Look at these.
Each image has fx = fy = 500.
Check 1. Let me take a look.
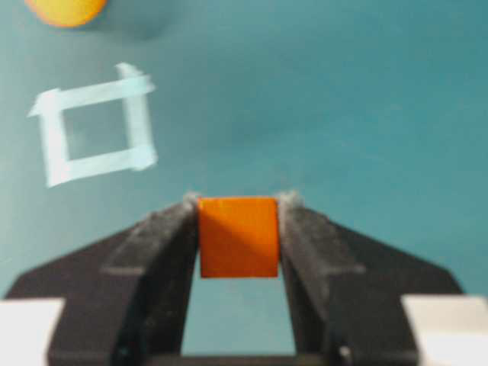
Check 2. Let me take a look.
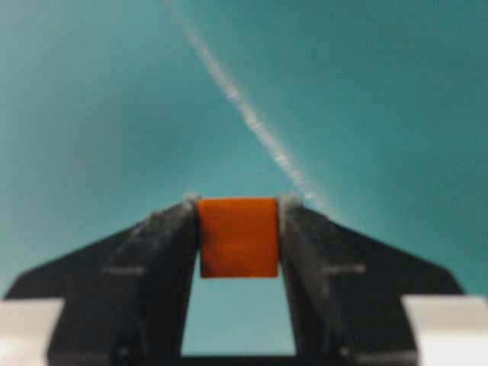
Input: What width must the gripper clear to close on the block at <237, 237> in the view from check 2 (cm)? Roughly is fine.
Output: Approx. 2 cm.
